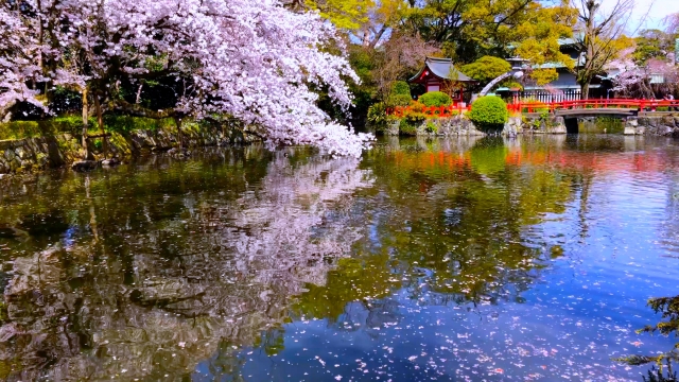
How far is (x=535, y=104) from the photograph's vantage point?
38.4 metres

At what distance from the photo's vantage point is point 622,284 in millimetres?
6855

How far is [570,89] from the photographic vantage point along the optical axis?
163 feet

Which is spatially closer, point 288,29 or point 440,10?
point 288,29

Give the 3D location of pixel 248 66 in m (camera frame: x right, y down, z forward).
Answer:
(-2.09, -2.87, 11.64)

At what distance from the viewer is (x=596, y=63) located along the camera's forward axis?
1679 inches

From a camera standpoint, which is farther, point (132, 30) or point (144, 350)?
point (132, 30)

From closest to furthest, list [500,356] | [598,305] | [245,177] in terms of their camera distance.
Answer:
[500,356] < [598,305] < [245,177]

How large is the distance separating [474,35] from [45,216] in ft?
126

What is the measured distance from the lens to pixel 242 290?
22.0ft

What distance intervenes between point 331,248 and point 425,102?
2931cm

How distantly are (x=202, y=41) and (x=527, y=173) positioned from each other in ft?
38.4

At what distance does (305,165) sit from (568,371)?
15.8 metres

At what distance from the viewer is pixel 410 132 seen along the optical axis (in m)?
35.9

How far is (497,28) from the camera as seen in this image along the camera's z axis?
4200cm

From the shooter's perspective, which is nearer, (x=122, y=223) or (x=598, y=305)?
(x=598, y=305)

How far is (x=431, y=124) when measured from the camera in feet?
115

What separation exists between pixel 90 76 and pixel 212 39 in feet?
20.1

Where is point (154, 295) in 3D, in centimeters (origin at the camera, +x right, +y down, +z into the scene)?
(-239, 135, 653)

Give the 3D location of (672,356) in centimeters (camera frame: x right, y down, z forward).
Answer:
(223, 110, 338)

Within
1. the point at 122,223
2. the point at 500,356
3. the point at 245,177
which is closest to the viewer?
the point at 500,356

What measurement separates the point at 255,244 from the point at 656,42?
48.3 meters

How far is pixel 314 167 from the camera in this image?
19.3 m
